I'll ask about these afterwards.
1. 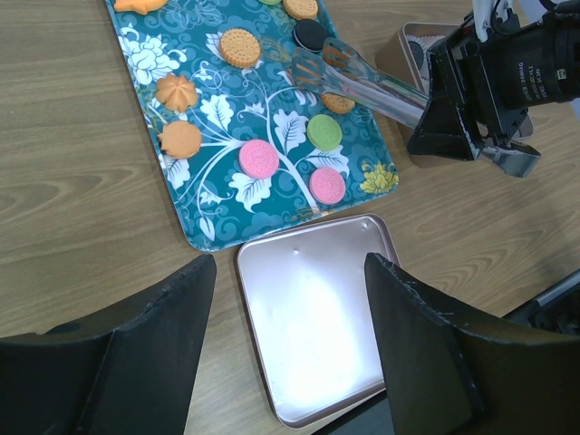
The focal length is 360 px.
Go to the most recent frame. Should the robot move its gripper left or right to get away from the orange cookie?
Right
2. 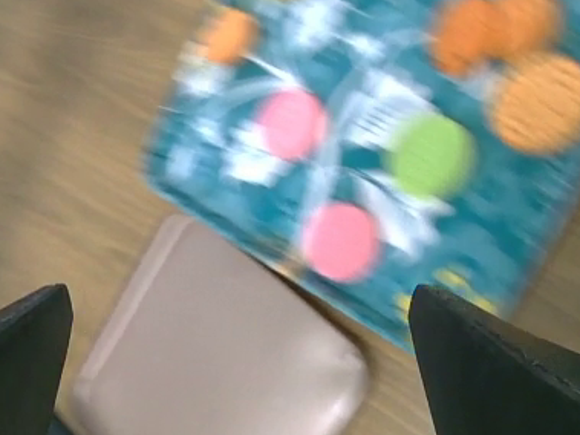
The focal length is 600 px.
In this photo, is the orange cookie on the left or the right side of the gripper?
Right
